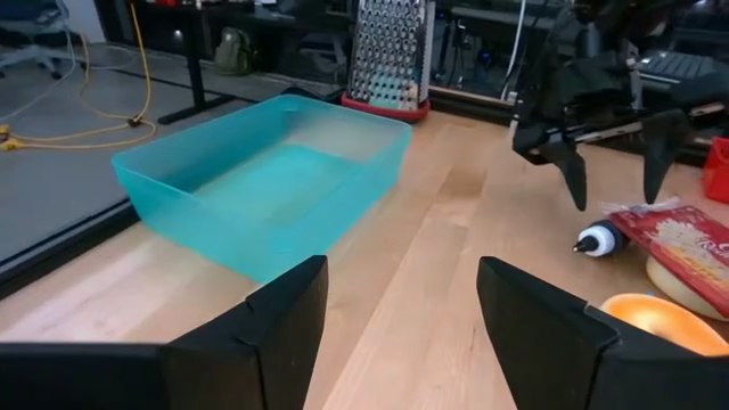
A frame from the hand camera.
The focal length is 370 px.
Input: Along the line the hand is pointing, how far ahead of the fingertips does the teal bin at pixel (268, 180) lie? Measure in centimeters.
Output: 31.6 centimeters more.
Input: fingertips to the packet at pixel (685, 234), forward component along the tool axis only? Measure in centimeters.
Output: The packet at pixel (685, 234) is 21.5 centimeters ahead.
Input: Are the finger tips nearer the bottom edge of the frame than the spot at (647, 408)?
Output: No.
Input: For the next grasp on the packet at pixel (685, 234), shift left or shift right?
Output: For the packet at pixel (685, 234), it's right.
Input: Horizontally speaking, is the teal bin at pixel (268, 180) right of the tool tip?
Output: No.
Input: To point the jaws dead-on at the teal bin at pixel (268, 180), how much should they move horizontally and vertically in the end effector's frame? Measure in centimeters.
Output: Go 12.7 centimeters left and 6.0 centimeters down.
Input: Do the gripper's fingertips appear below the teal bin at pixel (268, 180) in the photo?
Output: Yes.
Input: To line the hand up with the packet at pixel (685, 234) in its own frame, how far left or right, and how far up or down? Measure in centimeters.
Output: You'd move 28.4 centimeters right and 8.3 centimeters down.
